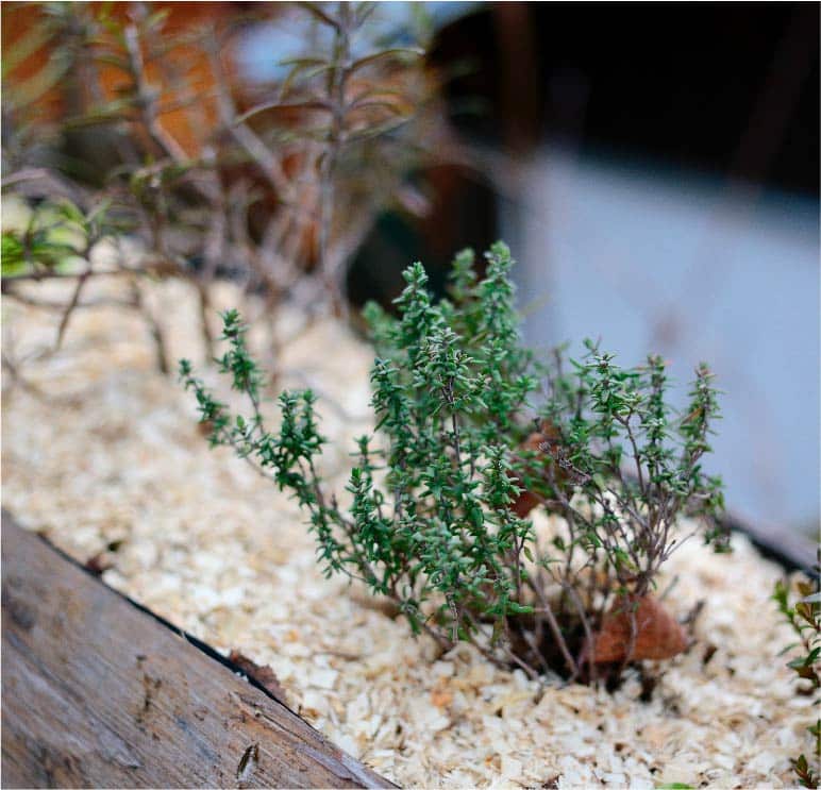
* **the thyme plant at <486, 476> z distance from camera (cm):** 42.0
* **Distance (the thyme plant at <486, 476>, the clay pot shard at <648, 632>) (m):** 0.123
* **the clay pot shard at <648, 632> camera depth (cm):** 49.1
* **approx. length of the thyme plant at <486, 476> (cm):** 21.8
